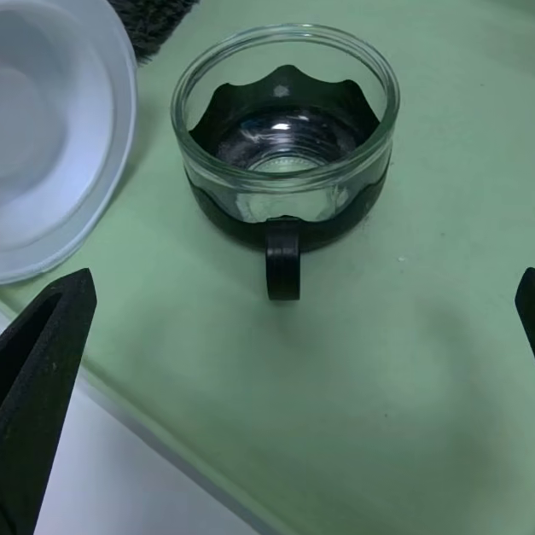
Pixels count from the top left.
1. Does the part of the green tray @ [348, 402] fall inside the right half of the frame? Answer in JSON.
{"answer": "yes"}
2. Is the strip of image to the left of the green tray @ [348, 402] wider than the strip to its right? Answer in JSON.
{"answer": "yes"}
